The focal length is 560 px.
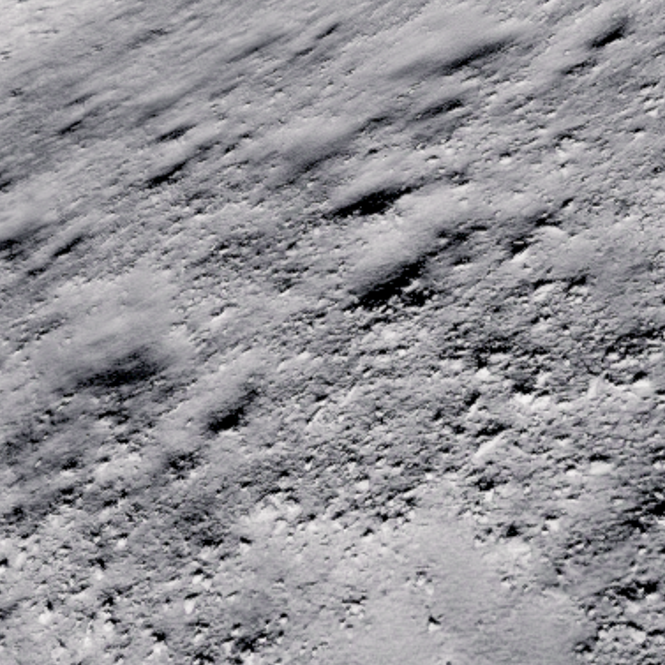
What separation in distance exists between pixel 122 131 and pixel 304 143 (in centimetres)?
399

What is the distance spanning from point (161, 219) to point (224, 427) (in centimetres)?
324

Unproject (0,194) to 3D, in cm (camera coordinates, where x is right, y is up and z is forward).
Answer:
(-470, 193, 923)

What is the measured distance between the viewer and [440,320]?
11.1 feet

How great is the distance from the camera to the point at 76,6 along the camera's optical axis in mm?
15701

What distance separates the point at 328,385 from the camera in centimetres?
347

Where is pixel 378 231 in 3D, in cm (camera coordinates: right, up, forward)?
(37, 73, 426)

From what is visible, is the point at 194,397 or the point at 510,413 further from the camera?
the point at 194,397

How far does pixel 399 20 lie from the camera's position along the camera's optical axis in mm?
6659

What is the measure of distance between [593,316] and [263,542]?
2.11 m

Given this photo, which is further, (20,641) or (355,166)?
(355,166)

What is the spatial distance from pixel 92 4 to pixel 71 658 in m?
16.1

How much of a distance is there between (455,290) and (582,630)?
6.81ft

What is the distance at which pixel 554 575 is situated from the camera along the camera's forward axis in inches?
83.2

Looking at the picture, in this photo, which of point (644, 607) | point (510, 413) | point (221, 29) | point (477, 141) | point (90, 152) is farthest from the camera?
point (221, 29)

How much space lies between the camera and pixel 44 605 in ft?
11.2

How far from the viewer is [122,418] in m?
4.28

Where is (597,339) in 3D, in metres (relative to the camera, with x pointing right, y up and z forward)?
(1.36, -0.04, 2.73)

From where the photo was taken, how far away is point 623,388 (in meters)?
2.49

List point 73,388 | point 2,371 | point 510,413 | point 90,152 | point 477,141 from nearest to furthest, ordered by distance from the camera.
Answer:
point 510,413, point 477,141, point 73,388, point 2,371, point 90,152

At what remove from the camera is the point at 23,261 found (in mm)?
7179

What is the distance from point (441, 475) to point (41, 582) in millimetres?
2543
